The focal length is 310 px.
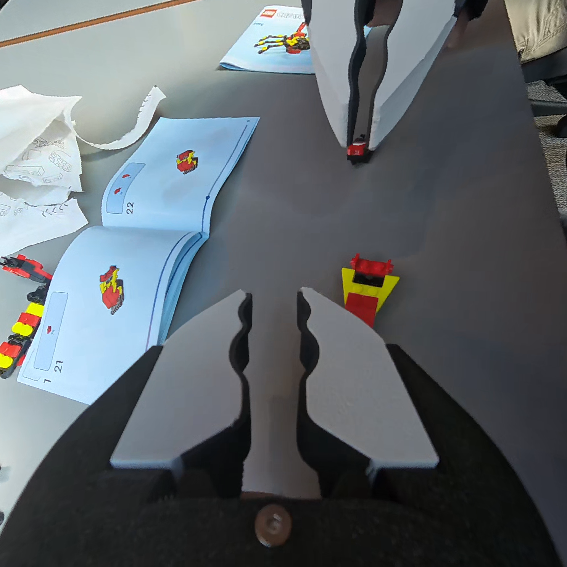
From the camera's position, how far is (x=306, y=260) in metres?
0.207

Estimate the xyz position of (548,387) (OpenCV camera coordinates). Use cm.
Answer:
(12.6, 5.0, 14.4)

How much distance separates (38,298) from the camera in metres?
0.219

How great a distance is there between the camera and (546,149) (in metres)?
1.082

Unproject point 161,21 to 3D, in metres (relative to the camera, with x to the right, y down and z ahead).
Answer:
(-0.156, -0.329, 0.427)

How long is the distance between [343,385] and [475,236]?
0.159m

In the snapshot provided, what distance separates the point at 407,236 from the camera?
200 millimetres

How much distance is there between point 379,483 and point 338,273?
0.480 feet

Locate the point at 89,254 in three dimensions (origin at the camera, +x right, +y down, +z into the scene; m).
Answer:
(-0.141, -0.019, 0.223)

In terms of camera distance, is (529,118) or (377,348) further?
(529,118)

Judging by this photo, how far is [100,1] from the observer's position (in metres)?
0.508

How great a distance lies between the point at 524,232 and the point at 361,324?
0.147 metres

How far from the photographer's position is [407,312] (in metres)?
0.176

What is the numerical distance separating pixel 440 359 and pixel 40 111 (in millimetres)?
369

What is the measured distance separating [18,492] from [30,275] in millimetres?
137

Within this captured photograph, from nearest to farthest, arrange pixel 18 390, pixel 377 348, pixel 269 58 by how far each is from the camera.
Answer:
pixel 377 348
pixel 18 390
pixel 269 58

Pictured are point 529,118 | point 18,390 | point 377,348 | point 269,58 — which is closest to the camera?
point 377,348

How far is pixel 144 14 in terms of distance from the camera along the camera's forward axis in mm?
450

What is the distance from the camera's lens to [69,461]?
57 mm

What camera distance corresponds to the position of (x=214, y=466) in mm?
65

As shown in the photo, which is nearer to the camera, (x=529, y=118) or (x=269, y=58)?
(x=529, y=118)

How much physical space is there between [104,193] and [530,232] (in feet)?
1.003
